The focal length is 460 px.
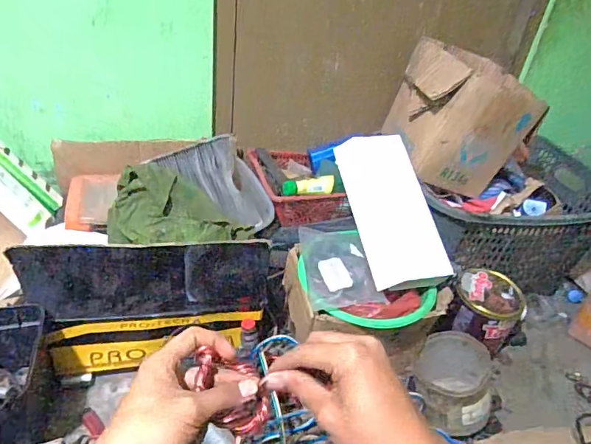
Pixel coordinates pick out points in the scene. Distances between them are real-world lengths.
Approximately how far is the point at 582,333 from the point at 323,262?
0.634 m

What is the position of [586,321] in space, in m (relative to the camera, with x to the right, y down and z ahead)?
(0.652, 0.223, 1.023)

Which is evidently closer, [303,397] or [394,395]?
[394,395]

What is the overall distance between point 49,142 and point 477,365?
0.992 metres

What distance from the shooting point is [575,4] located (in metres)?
1.039

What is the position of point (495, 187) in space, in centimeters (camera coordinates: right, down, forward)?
(43.9, -7.5, 100.5)

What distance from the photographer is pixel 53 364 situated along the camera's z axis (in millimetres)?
848

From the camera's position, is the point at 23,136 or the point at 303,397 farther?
the point at 23,136

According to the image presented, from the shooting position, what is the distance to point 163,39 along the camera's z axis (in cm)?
94.8

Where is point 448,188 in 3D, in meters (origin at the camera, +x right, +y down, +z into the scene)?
(0.330, -0.072, 0.986)

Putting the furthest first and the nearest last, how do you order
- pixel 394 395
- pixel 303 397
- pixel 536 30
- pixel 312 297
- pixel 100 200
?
pixel 536 30, pixel 100 200, pixel 312 297, pixel 303 397, pixel 394 395

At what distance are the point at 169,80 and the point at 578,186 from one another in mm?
983

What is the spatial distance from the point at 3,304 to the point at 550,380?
1.076 m

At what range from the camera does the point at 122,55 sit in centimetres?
94.5

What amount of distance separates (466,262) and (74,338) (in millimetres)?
793

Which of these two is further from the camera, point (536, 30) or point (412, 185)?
point (536, 30)

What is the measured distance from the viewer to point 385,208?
922 mm

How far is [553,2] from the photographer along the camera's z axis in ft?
3.507

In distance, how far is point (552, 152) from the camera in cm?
114.9

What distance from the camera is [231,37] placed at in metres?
0.986

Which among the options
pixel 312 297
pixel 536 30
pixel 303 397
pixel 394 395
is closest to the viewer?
pixel 394 395

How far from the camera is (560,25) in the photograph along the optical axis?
1.078 metres

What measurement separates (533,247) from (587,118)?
0.324 meters
